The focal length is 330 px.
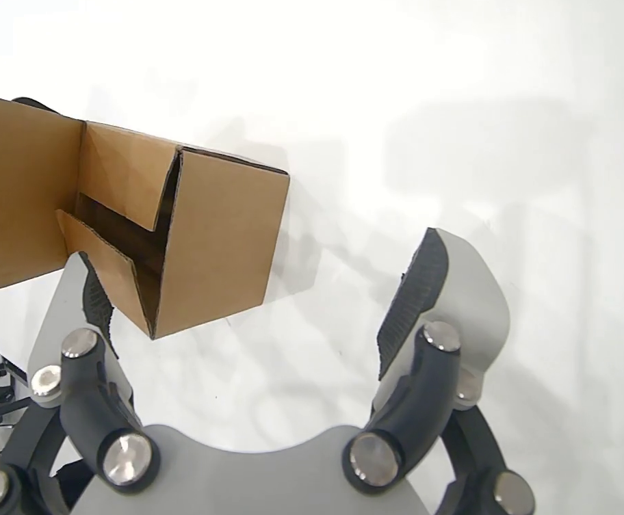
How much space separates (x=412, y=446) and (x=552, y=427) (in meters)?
0.11

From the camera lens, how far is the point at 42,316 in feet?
1.23

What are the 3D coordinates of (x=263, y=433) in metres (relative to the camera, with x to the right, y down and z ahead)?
(-0.031, 0.111, 0.219)

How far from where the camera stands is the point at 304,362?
199mm

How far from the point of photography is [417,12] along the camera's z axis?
0.481 feet

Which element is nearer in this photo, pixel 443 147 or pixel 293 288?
pixel 443 147

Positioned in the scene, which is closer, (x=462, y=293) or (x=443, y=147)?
(x=462, y=293)

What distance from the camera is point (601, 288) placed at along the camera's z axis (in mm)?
131

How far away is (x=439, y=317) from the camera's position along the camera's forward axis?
0.287 ft

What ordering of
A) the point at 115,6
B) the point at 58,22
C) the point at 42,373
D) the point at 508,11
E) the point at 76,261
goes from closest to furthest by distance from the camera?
the point at 42,373
the point at 76,261
the point at 508,11
the point at 115,6
the point at 58,22

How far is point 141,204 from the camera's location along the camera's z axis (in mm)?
139

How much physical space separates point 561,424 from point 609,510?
36 millimetres

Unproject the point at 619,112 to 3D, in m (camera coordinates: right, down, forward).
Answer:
(0.111, -0.051, 0.120)

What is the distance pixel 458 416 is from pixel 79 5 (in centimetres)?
45.1

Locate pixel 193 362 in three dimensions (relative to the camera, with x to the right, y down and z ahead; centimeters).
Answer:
(-8.7, 7.9, 24.6)

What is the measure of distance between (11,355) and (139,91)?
1.468 feet

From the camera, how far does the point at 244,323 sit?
0.716ft

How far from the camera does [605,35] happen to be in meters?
0.12

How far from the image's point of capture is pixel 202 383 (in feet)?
0.80

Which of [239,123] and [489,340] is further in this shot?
[239,123]

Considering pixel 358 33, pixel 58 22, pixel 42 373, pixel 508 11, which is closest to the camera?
pixel 42 373

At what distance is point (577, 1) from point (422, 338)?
0.14 metres

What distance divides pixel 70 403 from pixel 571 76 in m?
0.19
